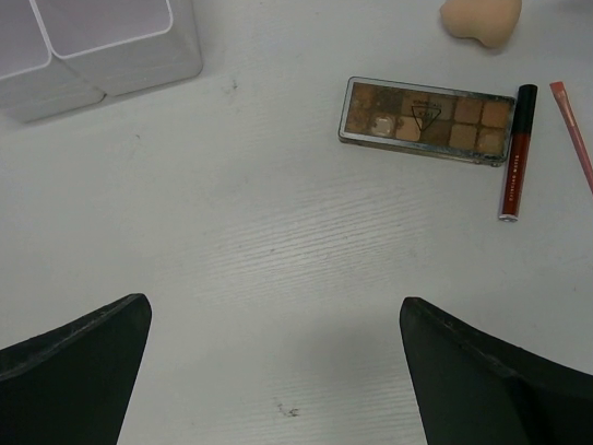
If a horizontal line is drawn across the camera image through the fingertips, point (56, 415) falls below it.
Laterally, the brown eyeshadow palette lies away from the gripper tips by 11.2 cm right.
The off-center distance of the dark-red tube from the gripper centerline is 17.3 cm right.
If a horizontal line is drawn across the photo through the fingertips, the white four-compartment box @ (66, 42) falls above it.
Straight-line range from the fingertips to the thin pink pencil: 29.5 cm.
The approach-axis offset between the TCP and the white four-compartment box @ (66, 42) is 24.2 cm.
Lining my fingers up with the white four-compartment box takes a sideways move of 16.5 cm left.
